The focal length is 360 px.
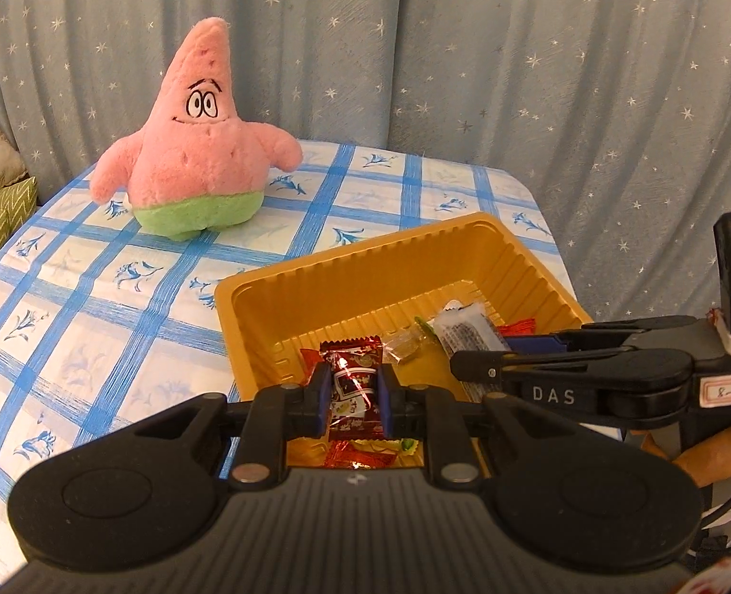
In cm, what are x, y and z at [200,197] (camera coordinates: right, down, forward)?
(-16.5, -9.9, 32.0)

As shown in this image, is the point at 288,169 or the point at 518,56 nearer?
the point at 288,169

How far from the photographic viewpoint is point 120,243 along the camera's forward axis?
0.367 m

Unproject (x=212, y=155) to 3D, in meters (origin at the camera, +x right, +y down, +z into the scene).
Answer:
(-0.149, -0.137, 0.304)

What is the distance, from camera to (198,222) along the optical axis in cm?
34.2

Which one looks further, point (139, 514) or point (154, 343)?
point (154, 343)

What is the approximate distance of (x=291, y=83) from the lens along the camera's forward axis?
58.1 cm

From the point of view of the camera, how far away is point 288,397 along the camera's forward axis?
10.1 cm

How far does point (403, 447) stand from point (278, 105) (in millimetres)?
676

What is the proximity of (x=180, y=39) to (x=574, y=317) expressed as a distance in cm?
76.9

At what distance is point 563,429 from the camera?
0.073 metres

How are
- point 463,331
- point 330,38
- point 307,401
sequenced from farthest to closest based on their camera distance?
point 330,38 → point 463,331 → point 307,401

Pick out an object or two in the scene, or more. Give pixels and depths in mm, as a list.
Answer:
- dark red candy packet (353, 388): 149 mm
- yellow tray (365, 269): 302 mm
- grey starred curtain (508, 77): 499 mm
- blue-checked tablecloth (102, 287): 317 mm
- pink star plush toy (198, 149): 296 mm

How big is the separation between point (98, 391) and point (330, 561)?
0.310 meters

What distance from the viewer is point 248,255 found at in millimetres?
373

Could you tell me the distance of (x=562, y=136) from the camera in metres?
0.550

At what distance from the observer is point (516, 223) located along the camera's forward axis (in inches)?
18.52

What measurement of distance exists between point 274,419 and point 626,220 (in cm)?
89.9
